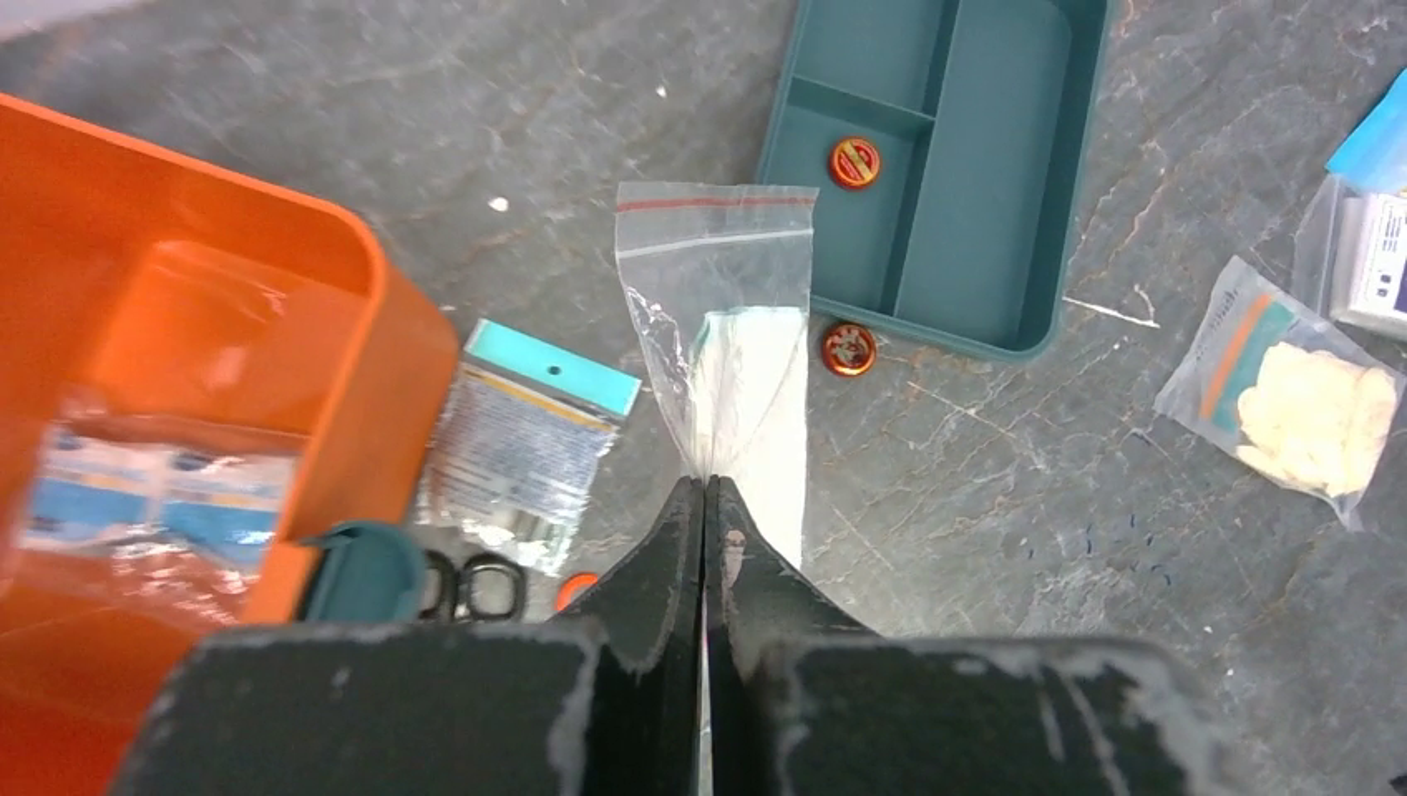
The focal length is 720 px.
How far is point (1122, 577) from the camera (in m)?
0.36
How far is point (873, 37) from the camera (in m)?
0.37
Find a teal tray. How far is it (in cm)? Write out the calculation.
Location: (954, 78)
Edge pixels: (768, 133), (1079, 184)
Span in pixels = √((1079 − 768)² + (184 − 133)²) = 315 px
True span ≈ 15.5 cm
Distance = focal length × true span ÷ span in pixels = 720 × 15.5 ÷ 315 = 35.4 cm
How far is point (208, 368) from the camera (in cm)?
31.2
